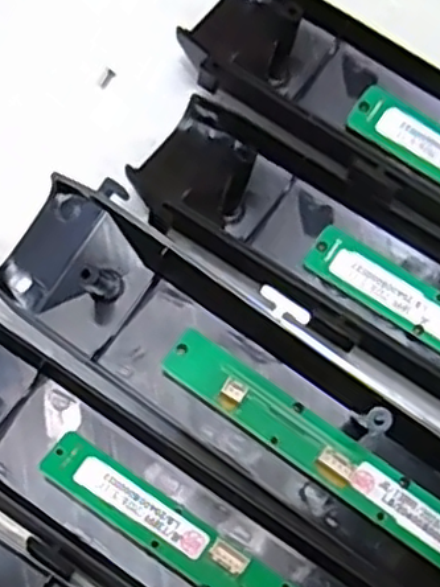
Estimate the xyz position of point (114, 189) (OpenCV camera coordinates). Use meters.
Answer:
(-0.038, -0.035, 0.288)

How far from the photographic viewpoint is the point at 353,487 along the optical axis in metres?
0.269

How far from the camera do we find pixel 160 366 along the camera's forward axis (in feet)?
0.934

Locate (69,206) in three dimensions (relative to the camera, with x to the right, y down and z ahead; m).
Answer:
(-0.055, -0.030, 0.293)

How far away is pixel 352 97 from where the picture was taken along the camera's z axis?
0.325m

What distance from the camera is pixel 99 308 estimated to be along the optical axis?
0.288 m

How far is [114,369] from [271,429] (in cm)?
6.0

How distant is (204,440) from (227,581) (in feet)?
0.162

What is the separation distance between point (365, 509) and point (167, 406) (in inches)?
3.03

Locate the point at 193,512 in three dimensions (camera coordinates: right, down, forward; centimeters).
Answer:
(-0.9, 7.6, 27.0)

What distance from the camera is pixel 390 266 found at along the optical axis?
0.300 metres

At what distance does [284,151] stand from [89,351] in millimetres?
105

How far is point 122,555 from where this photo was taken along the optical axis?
0.866ft

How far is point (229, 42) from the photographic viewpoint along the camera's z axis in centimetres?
32.6

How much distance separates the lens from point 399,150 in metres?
0.317

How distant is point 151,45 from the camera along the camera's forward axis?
33.3 centimetres
